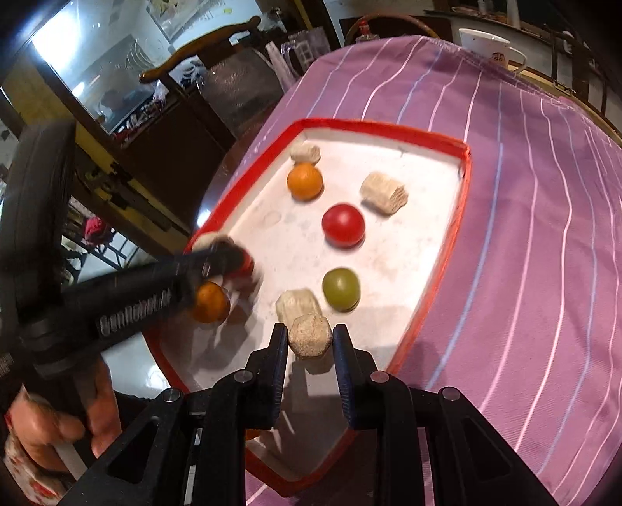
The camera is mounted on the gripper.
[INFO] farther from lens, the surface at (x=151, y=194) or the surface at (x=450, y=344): surface at (x=151, y=194)
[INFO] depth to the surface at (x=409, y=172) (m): 0.196
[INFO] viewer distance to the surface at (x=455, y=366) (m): 0.119
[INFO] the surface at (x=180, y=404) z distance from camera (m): 0.061
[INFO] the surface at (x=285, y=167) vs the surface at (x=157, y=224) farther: surface at (x=157, y=224)
